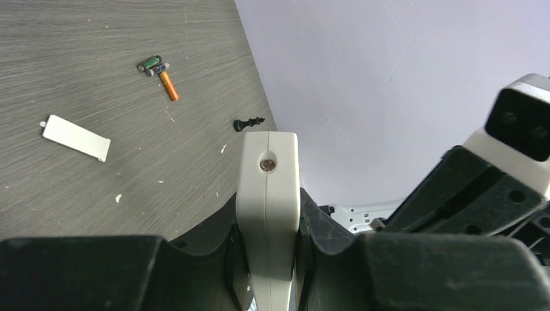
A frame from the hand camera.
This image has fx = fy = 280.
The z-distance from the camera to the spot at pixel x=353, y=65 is 69 cm.
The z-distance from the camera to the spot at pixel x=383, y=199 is 83 cm.
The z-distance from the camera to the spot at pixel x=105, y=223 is 29 cm.
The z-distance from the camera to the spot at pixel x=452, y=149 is 19 cm.
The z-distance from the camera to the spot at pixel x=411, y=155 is 75 cm.
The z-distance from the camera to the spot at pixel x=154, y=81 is 39 cm.
